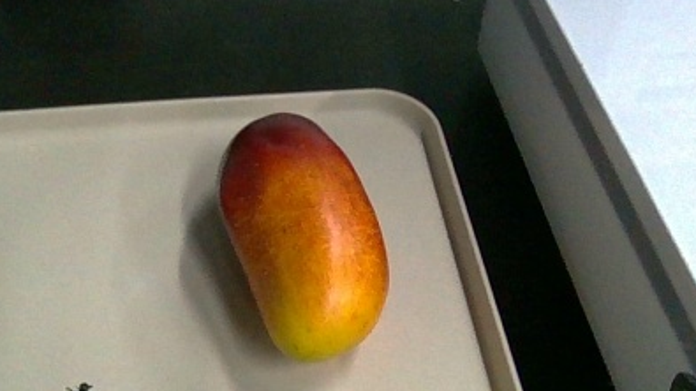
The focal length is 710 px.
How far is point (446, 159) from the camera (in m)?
0.34
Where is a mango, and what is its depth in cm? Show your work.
Pixel: (300, 215)
Opposite edges: (238, 260), (373, 207)
Apparent size = √((373 - 238)² + (260 - 207)²) = 145 px
Physical size ≈ 5.7 cm
Depth = focal length · physical size / apparent size = 710 · 5.7 / 145 = 27.9 cm
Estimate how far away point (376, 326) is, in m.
0.30
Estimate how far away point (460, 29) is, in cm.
44.0
